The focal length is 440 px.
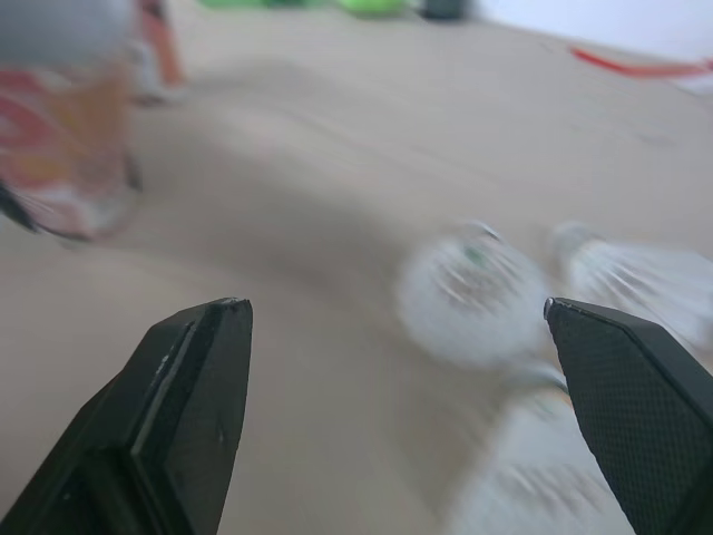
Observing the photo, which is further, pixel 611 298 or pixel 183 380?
pixel 611 298

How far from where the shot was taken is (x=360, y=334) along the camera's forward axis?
7.14 inches

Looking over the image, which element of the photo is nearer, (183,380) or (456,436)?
(183,380)

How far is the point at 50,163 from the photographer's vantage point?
0.652ft

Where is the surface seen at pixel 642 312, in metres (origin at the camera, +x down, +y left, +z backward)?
(0.018, -0.111, -0.170)

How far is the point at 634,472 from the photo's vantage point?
7.1 centimetres

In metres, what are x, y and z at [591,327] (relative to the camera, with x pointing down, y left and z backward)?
(0.012, -0.045, -0.085)

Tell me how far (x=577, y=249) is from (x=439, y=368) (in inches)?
3.38

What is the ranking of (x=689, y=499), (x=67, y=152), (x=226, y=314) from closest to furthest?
1. (x=689, y=499)
2. (x=226, y=314)
3. (x=67, y=152)

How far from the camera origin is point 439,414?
0.506 ft

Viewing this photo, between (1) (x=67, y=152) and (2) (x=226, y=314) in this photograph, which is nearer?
(2) (x=226, y=314)

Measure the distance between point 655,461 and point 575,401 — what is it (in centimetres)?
2.6

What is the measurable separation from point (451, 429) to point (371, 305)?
64 mm

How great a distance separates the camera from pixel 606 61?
0.47m

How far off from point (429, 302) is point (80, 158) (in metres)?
0.18

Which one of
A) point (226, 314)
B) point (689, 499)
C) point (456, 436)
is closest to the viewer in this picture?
point (689, 499)

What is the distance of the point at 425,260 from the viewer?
0.703 ft

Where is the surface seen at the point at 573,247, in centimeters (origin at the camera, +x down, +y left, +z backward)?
(-0.9, -9.9, -20.1)

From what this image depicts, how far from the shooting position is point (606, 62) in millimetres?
469

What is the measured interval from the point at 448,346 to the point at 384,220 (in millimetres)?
87

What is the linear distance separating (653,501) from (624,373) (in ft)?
0.06

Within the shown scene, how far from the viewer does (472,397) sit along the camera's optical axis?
0.524ft

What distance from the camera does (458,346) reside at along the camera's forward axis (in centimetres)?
17.7
